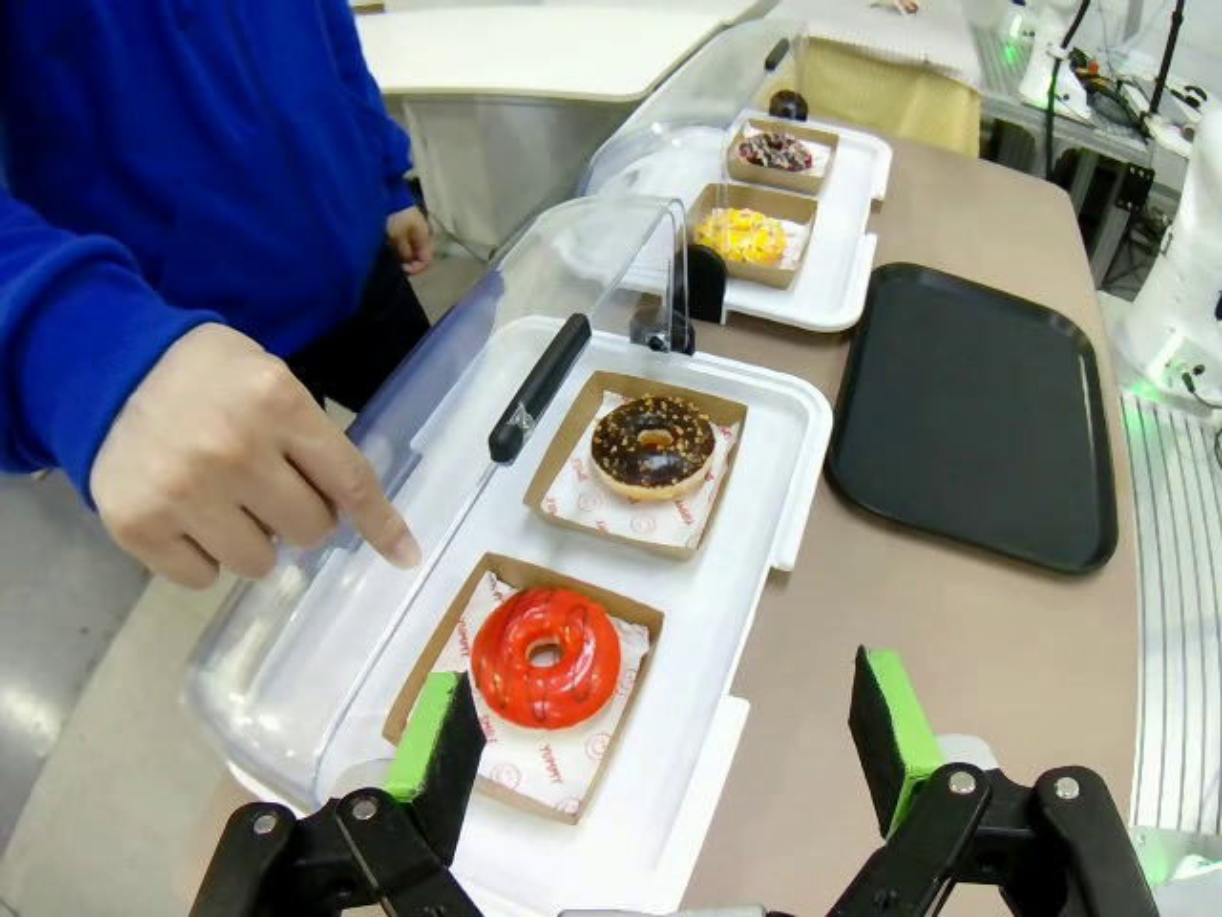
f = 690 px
**Question:** If the black tray @ 969,438 were slid to the donut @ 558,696, which way would it move in the image, down or up?
**Answer:** down

**Question:** Looking at this image, is the donut narrow enough for a gripper whose fingers open to 0.05m? (yes/no)
**Answer:** No

**Question:** From the camera's view, does the donut sit to the right or to the left of the black tray @ 969,438?
**Answer:** left

